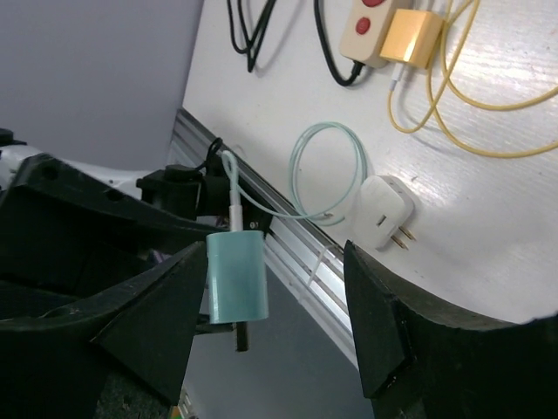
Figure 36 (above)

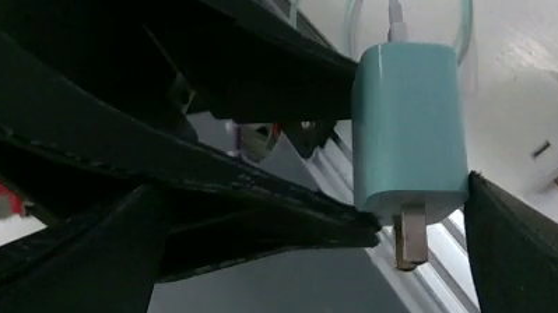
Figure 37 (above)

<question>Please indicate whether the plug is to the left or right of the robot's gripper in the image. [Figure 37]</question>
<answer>right</answer>
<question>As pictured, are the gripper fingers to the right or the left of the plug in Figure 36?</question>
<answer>left</answer>
